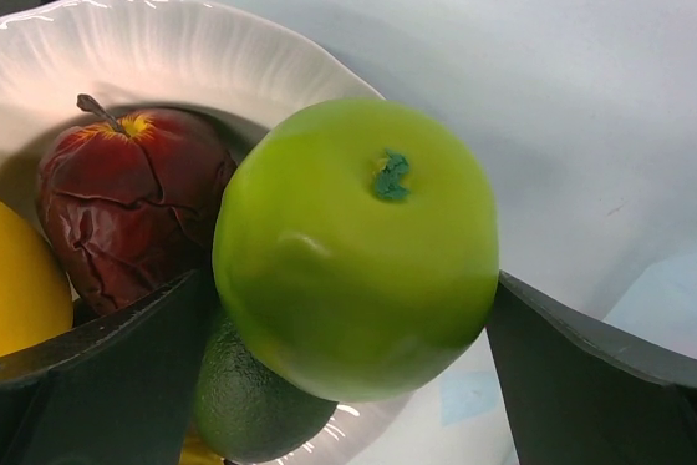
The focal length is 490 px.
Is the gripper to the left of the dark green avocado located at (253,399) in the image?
No.
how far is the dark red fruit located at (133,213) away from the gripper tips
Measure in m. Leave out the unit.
0.063
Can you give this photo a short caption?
Gripper holding a fruit over a white bowl
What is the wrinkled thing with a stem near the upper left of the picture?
It looks like a shriveled, dark red apple.
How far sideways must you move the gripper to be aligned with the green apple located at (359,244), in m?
0.003 to the right
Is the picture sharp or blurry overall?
Mostly sharp, slightly soft
